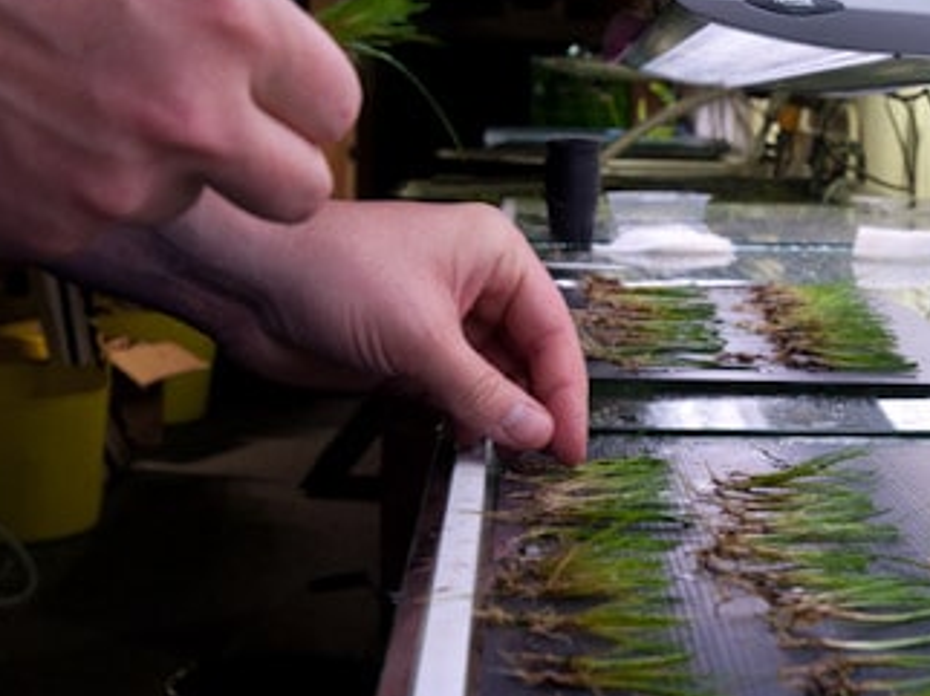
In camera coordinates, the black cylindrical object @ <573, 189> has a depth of 2.03 meters.
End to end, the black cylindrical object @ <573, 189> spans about 0.09 meters.
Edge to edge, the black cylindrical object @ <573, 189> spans 0.04 meters.
